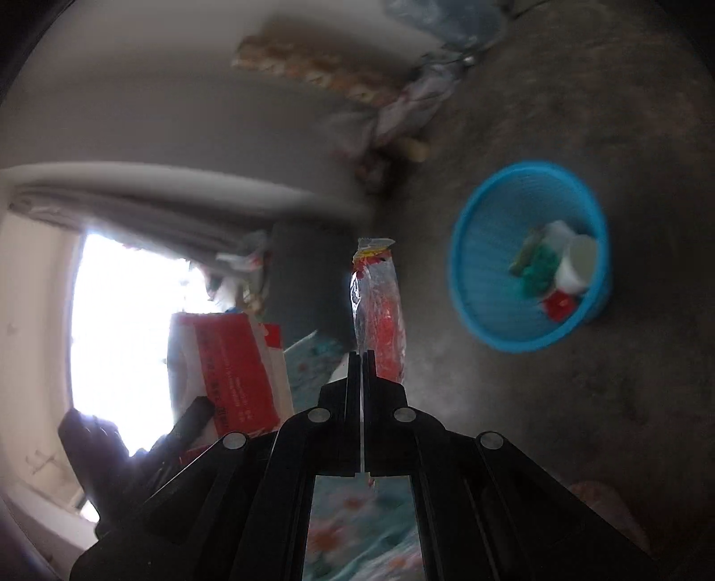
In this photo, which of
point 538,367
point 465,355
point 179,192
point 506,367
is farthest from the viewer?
point 179,192

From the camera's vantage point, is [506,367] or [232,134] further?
[232,134]

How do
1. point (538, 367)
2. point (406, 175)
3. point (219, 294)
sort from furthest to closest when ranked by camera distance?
point (219, 294), point (406, 175), point (538, 367)

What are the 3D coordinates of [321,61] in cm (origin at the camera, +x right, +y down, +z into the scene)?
(-17.3, -91.6, 79.1)

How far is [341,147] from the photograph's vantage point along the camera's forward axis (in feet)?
3.65

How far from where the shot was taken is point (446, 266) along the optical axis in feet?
2.38

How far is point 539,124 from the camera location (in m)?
0.46

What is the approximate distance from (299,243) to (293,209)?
214 millimetres

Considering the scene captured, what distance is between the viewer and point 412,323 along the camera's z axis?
0.82 meters

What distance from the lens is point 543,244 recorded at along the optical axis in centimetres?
40.9

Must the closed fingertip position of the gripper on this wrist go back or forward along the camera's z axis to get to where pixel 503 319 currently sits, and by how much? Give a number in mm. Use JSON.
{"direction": "forward", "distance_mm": 262}

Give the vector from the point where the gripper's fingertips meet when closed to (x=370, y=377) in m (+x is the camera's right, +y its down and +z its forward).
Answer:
(0.001, -0.005, -0.028)

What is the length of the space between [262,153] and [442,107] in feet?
2.51

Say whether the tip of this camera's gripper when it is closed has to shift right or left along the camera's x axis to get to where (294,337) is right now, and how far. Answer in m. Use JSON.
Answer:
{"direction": "left", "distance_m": 0.295}

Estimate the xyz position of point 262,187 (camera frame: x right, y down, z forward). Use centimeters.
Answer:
(-45.2, -46.4, 108.4)

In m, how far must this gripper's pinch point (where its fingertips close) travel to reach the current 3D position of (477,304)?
0.33

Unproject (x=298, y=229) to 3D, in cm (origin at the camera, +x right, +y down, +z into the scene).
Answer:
(-30.3, -29.2, 119.9)

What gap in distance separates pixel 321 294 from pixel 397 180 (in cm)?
57.7

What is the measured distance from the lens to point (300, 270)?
1.16 m

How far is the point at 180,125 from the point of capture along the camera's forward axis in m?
0.85

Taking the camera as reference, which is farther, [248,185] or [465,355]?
[248,185]

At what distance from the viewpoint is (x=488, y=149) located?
61.2cm

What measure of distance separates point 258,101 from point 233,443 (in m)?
1.45

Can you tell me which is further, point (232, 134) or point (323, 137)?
point (323, 137)

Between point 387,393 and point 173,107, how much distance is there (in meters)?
1.48

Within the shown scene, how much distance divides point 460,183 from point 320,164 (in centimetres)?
69.9

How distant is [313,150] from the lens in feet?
3.70
